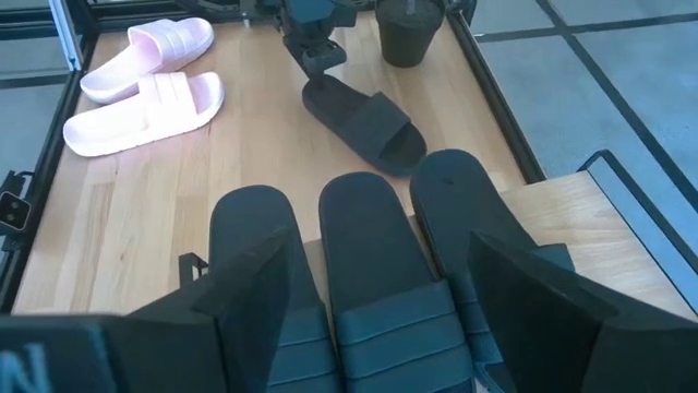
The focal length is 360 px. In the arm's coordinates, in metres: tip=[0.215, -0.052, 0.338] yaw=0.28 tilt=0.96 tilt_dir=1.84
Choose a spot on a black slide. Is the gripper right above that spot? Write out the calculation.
Black slide: pixel (400, 340)
Spot straight below the gripper: (366, 339)
Error right in the picture ≈ 0.020 m
Error up in the picture ≈ 0.001 m
Picture right, in the arm's axes = (cos(yaw), sin(yaw)) = (cos(0.28), sin(0.28)) = (0.961, 0.276)
Picture up, in the arm's axes = (-sin(yaw), cos(yaw)) = (-0.276, 0.961)
Move = error right × picture right + error up × picture up = 0.020 × (0.961, 0.276) + 0.001 × (-0.276, 0.961) = (0.019, 0.006) m
Goal = tip + move = (0.215, -0.052) + (0.019, 0.006) = (0.234, -0.046) m
Length of the move = √(0.019² + 0.006²) = 0.01992 m
Lined up (within 0.02 m)? 0.01992 < 0.02, so yes
